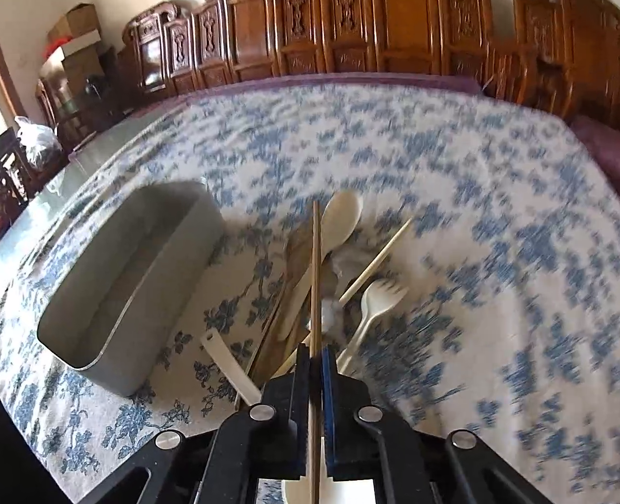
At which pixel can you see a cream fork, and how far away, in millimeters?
[378,298], 195 millimeters

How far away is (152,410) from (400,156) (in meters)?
0.375

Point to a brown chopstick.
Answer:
(315, 283)

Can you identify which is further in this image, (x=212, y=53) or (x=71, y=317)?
(x=212, y=53)

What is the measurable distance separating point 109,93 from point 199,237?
1.949 meters

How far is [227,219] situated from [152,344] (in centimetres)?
15.9

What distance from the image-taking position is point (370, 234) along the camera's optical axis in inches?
10.50

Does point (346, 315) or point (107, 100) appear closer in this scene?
point (346, 315)

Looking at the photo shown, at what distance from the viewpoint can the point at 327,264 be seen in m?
0.244

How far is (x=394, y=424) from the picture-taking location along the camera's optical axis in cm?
7.1

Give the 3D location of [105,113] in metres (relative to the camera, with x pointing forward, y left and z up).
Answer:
(1.417, 1.276, 0.905)

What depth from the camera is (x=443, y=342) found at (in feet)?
0.609

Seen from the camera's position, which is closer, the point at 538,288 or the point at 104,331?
the point at 538,288

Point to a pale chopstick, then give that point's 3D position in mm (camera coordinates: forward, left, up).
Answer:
[378, 259], at (234, -54, -5)

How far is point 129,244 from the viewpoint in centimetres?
30.3

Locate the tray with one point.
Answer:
(131,288)

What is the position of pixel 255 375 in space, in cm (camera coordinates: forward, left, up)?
(19.0, 3.8, -8.3)

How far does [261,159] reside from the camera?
0.397 m

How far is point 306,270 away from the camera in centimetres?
24.7

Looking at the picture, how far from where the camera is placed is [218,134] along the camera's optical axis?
0.503 m

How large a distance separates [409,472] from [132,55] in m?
2.201

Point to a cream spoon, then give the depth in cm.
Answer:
(341, 225), 26.7 cm
